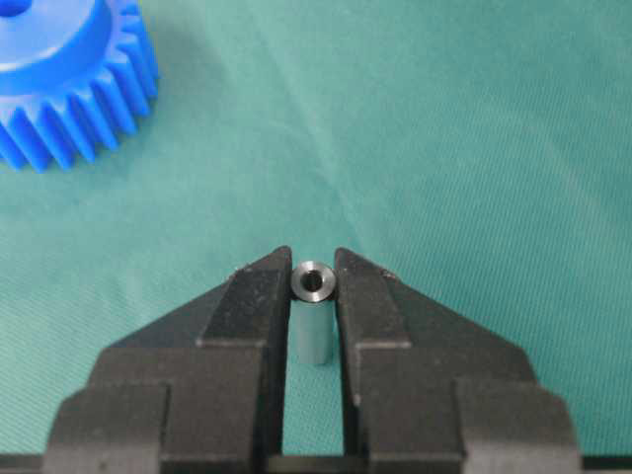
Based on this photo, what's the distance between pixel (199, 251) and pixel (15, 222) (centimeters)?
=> approximately 6.9cm
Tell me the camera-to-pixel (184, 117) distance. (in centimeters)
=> approximately 25.0cm
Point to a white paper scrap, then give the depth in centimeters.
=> white paper scrap not visible
